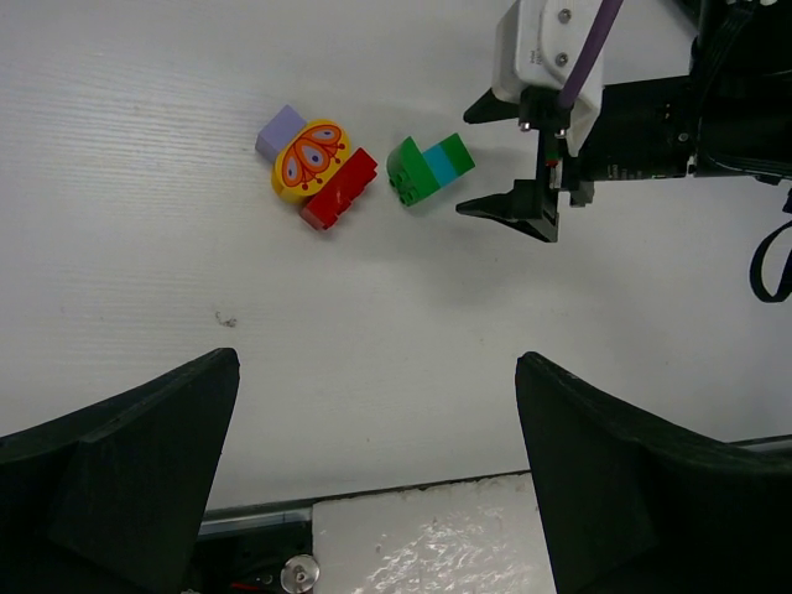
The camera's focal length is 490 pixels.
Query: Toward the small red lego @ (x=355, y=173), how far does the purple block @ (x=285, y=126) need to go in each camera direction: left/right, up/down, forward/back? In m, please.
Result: right: 0.048, down: 0.029 and forward: 0.018
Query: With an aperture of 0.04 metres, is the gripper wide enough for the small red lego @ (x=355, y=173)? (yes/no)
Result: yes
